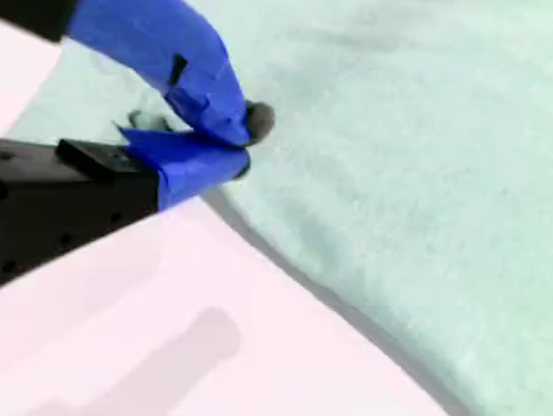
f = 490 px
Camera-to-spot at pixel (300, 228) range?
~133mm
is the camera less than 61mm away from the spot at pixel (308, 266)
No
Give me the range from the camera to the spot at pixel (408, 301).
~118mm
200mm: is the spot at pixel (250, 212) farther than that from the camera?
No
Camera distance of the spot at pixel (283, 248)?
~132mm
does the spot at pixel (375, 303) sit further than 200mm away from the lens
No
